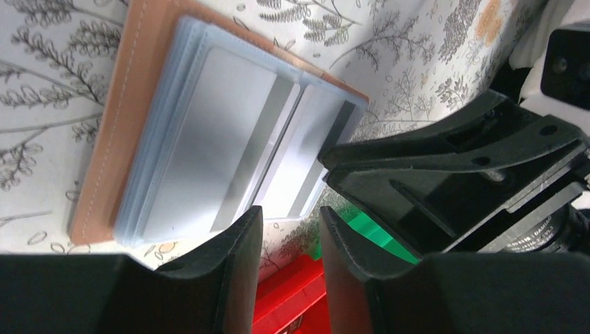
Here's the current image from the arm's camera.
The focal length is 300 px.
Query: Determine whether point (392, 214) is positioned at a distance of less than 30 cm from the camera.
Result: yes
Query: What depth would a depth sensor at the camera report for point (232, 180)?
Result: In this image, the depth of point (232, 180) is roughly 14.7 cm.
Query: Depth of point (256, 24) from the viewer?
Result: From the lens, point (256, 24) is about 12.7 cm away.
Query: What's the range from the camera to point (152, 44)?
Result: The distance between the lens and point (152, 44) is 10.0 cm.
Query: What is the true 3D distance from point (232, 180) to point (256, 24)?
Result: The 3D distance between point (232, 180) and point (256, 24) comes to 7.2 cm.
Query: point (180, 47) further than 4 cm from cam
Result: yes
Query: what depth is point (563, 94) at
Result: From the viewpoint of this photo, point (563, 94) is 17.8 cm away.
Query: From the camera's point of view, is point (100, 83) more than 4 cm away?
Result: yes
